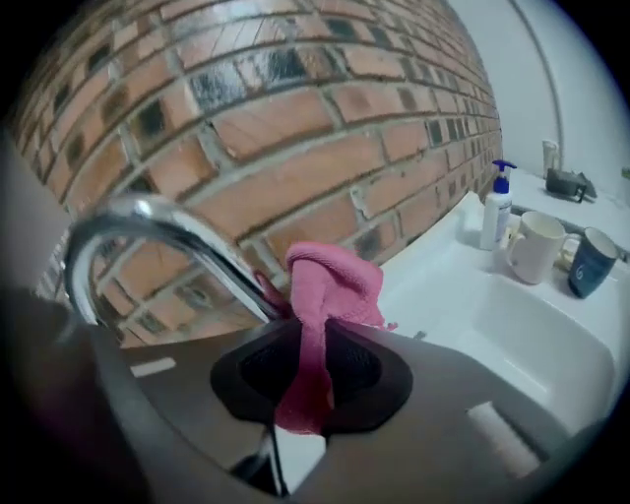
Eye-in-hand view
Checking: how far is the crumpled pink cloth at (331, 285) from my camera right now?
[A] 57 millimetres
[B] 106 millimetres

B

Checking: how far is the point at (240, 308) from my camera right now?
[A] 288 millimetres
[B] 164 millimetres
[C] 890 millimetres
[D] 506 millimetres

B

Checking: how far is the point at (326, 305) from my camera right now?
[A] 11 millimetres
[B] 24 millimetres
[C] 103 millimetres
[D] 49 millimetres

C

